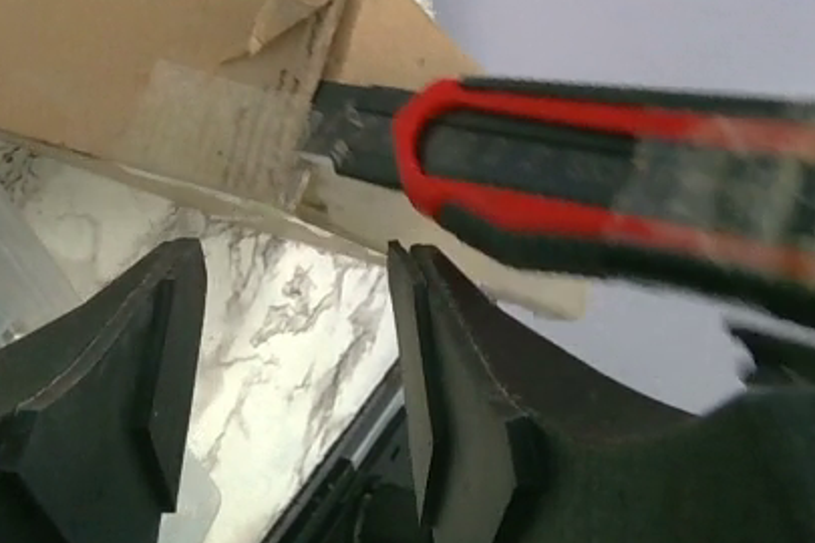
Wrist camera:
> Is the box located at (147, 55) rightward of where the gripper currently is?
No
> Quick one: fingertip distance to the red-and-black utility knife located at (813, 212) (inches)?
3.3 in
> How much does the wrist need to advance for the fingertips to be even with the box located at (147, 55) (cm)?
6.2 cm
